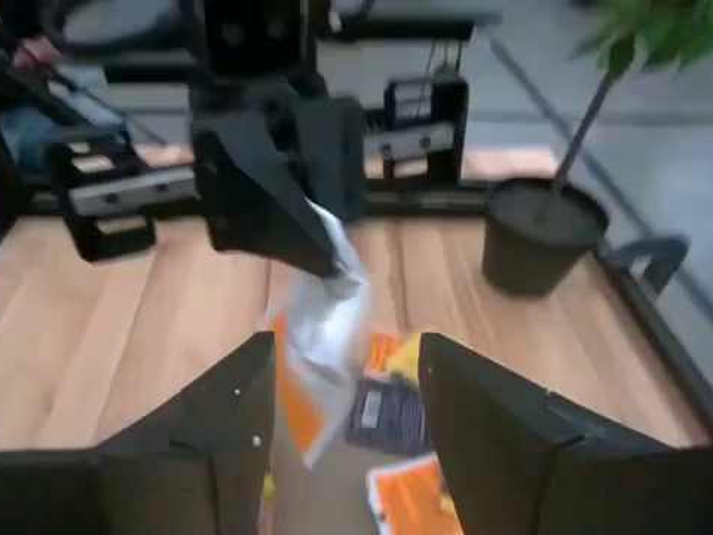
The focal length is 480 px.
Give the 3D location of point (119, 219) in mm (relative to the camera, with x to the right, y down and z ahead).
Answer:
(-105, -21, 202)

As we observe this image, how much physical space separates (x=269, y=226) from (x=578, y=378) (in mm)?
406

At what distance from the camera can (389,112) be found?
0.752ft

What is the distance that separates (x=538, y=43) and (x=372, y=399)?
398.7 cm

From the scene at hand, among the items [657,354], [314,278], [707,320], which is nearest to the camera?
[314,278]

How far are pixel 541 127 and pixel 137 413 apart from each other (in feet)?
9.068

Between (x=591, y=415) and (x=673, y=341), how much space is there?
51.2 centimetres

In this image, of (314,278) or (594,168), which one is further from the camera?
(594,168)

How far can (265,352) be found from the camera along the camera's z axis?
0.089 meters

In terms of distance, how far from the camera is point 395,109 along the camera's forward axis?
0.229m

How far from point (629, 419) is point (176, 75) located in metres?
0.848

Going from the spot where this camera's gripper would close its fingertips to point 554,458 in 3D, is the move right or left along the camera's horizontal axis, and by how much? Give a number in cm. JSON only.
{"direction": "right", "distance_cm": 2.5}

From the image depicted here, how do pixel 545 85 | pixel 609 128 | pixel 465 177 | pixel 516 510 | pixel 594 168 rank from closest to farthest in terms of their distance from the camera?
pixel 516 510 → pixel 465 177 → pixel 594 168 → pixel 609 128 → pixel 545 85

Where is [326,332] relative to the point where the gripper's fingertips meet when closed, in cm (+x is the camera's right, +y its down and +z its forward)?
(-0.9, 0.1, 3.8)

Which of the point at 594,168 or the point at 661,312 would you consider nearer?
the point at 661,312

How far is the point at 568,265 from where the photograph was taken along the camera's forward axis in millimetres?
499

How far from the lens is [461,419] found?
8.7cm

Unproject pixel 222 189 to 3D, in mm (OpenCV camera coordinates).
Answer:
(-52, -30, 183)

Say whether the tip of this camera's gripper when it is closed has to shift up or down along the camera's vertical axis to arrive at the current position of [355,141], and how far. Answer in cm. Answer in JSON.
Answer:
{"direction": "up", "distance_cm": 7.0}

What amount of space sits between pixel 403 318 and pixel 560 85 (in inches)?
123.98

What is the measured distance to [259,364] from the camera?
0.274 feet

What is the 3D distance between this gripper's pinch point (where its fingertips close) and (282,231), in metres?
0.068

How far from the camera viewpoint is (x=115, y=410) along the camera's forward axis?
0.402m

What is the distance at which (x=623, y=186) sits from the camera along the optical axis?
7.677 feet

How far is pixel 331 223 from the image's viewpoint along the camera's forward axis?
15.3cm

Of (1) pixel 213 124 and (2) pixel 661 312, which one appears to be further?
(2) pixel 661 312

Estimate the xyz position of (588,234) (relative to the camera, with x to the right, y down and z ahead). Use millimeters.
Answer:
(227, -33, 498)
